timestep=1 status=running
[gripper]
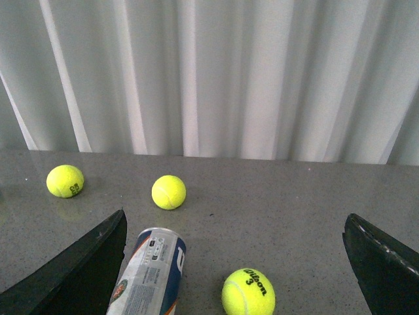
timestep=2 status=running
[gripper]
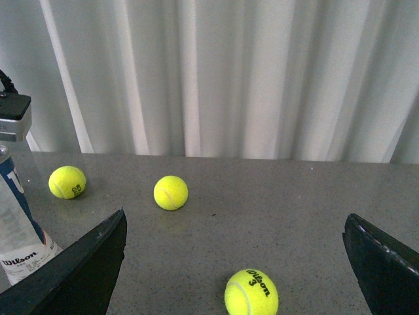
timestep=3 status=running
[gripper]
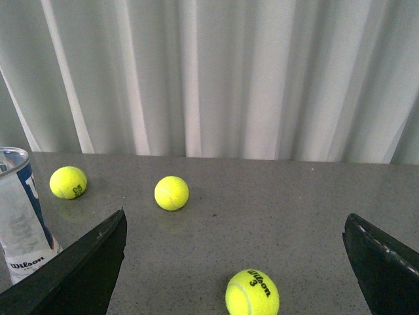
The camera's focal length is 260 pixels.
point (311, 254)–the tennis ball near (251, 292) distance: 17.4 cm
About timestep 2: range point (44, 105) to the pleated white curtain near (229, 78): 50.1 cm
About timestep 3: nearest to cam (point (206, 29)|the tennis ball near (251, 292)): The tennis ball near (251, 292)
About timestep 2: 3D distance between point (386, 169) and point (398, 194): 11.4 cm
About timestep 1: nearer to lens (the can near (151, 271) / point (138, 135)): The can near (151, 271)
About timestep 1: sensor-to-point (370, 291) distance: 8.5 cm
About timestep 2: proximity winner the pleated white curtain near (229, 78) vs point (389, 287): Point (389, 287)
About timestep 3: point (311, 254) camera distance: 43.7 cm
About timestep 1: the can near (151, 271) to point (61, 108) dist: 57.7 cm
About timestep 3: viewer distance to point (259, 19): 55.0 cm
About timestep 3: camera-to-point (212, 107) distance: 66.1 cm
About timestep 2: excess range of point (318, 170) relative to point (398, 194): 8.9 cm
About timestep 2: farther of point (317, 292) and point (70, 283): Point (317, 292)
